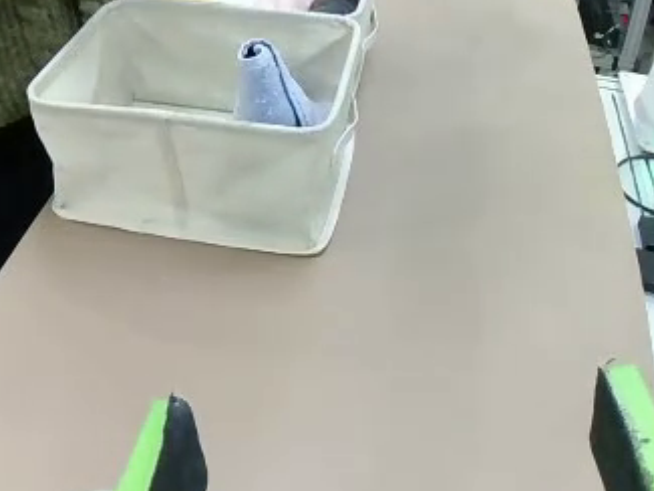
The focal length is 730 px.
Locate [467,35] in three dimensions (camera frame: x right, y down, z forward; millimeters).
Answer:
(203, -299, 1002)

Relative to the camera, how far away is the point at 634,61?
264.0 centimetres

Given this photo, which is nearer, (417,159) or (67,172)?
(67,172)

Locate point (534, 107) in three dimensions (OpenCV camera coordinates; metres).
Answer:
(0.259, -0.169, 0.874)

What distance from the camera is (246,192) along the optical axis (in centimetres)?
62.4

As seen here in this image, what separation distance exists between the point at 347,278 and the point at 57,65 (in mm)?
341

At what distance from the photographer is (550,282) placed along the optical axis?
26.08 inches

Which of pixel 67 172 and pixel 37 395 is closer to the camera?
pixel 37 395

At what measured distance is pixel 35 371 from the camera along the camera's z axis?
559mm

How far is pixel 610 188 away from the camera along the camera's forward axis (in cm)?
76.6

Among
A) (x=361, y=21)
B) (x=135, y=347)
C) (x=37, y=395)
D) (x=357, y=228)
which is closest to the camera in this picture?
(x=37, y=395)

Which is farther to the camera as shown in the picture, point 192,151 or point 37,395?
point 192,151

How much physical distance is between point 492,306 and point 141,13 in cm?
48.3

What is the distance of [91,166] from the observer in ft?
2.076

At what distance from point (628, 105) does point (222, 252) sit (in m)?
0.818

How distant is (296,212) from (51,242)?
23.9cm

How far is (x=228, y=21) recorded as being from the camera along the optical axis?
2.461 ft

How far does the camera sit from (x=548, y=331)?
24.36 inches

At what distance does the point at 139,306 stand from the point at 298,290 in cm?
13.9

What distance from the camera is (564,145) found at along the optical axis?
818 mm

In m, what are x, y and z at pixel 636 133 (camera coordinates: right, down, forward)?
(0.502, -0.175, 1.100)

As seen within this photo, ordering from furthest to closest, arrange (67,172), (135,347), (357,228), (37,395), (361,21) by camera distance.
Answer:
(361,21), (357,228), (67,172), (135,347), (37,395)

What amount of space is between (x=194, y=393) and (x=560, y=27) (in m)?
0.809
